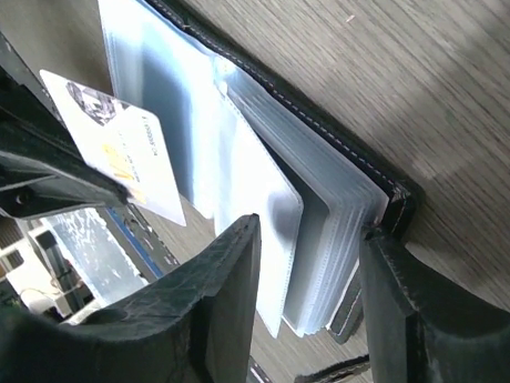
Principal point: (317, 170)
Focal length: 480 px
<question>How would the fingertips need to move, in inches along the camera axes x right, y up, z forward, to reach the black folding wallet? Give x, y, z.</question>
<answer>(1.0, 0.5, -0.7)</answer>
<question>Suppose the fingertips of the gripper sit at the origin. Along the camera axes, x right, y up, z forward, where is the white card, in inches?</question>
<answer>(-3.2, 1.3, 1.9)</answer>
